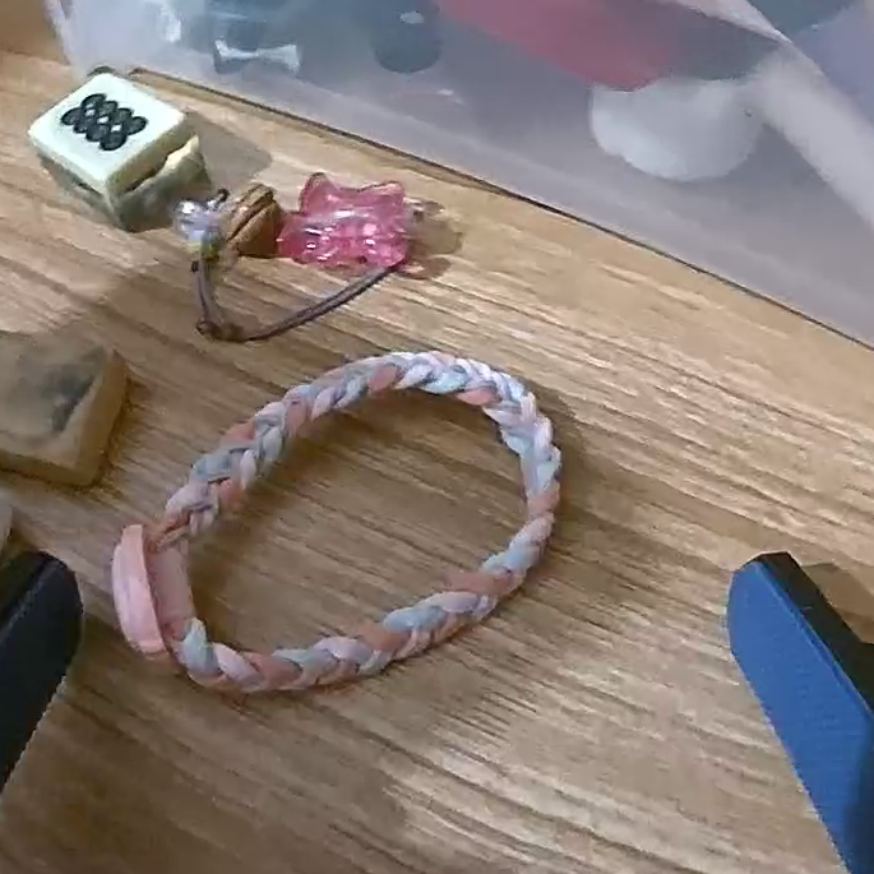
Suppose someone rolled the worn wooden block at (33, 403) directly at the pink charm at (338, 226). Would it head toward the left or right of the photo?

Right.

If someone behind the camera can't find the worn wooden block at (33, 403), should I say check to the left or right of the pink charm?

Left.

